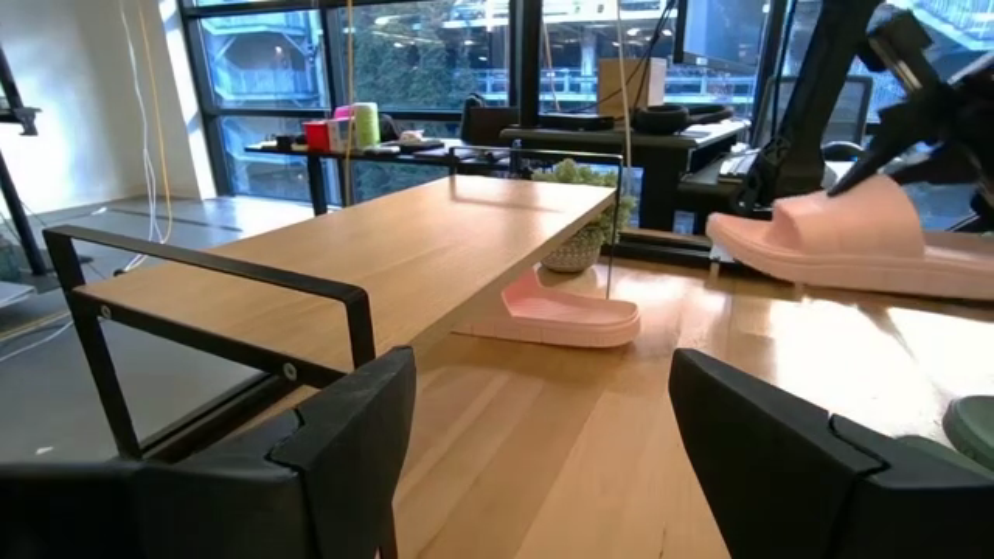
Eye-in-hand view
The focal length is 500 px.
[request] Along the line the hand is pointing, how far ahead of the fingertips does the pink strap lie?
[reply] ~28.2 centimeters
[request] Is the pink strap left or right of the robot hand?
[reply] right
